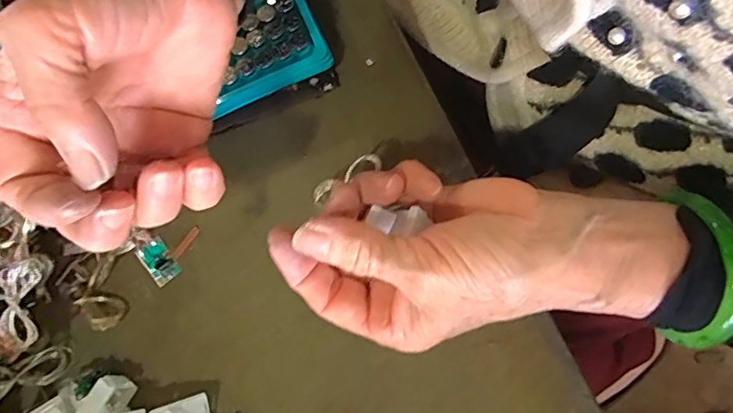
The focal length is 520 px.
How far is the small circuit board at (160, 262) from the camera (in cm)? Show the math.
Edge pixels: (143, 242), (171, 281)
Physical size ≈ 2.0 cm
Apparent size = sqrt((171 - 143)^2 + (281 - 242)^2) = 48 px
Distance from the camera = focal length * physical size / apparent size = 520 * 2.0 / 48 = 21.7 cm
